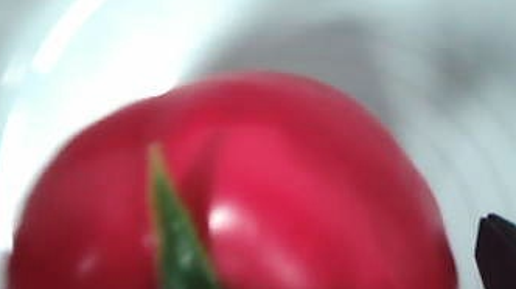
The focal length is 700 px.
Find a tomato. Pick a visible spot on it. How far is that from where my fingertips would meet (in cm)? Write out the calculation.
Where the fingertips would meet: pixel (224, 239), depth ≈ 12.3 cm
Tomato: pixel (232, 271), depth ≈ 9.3 cm
Ahead = object depth - fingertip depth = 9.3 - 12.3 = -3.0 cm
Right of the fingertips ≈ 0.1 cm
Down from the fingertips ≈ -0.3 cm
Straight-line distance = sqrt(ahead^2 + right^2 + down^2) = sqrt((-3.0)^2 + 0.1^2 + (-0.3)^2) = 3.0 cm
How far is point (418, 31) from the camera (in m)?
0.143
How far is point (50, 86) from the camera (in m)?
0.161
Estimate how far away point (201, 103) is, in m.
0.105
